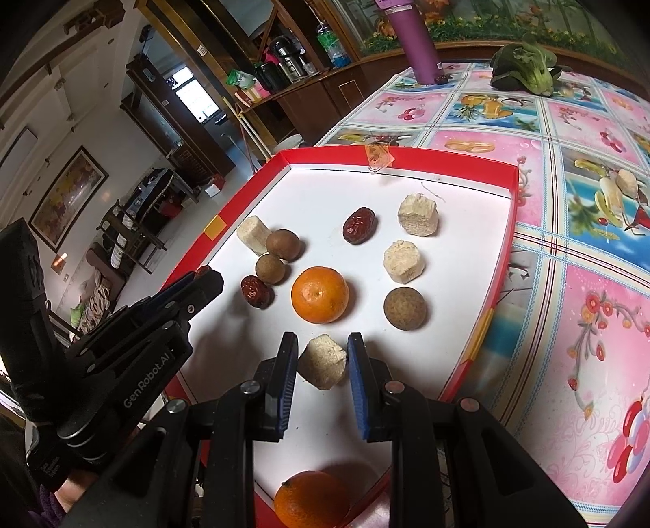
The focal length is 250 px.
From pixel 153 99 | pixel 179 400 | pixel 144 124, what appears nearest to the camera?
pixel 179 400

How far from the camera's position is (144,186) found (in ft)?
9.12

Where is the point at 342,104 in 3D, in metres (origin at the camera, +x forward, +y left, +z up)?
(1.182, -0.115, 0.969)

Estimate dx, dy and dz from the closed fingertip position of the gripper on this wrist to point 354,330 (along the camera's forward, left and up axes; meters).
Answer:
(0.010, -0.017, 0.005)

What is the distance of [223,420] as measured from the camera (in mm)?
61

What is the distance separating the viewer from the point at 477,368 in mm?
100

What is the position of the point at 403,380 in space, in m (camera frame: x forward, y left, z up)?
(0.111, -0.040, -0.052)

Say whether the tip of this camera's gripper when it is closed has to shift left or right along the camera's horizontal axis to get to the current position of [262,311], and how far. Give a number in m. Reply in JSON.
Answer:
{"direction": "left", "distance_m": 0.044}

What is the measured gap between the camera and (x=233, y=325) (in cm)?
18.4

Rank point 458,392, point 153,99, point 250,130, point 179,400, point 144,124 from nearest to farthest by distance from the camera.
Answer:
point 179,400
point 458,392
point 250,130
point 153,99
point 144,124

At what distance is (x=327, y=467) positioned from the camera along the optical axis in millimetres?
100

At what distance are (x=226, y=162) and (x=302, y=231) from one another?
3.62 meters

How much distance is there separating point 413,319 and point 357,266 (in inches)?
2.35

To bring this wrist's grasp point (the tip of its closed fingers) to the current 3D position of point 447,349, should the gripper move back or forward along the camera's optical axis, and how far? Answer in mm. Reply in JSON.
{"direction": "back", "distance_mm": 19}

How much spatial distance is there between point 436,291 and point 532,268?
2.52 inches

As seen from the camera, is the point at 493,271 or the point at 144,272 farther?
the point at 144,272

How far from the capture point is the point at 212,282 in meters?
0.15

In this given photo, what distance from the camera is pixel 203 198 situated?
10.138 feet

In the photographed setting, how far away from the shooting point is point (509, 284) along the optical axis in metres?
0.11

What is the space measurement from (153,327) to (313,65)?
1.69 m

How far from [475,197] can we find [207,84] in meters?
2.33

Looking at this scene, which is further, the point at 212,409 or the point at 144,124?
the point at 144,124

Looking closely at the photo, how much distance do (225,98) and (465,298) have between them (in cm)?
211.7

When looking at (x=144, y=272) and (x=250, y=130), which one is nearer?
(x=250, y=130)

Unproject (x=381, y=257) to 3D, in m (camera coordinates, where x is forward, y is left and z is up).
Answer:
(0.159, -0.039, 0.011)

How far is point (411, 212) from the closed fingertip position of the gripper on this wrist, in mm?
90

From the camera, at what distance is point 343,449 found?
10.3 centimetres
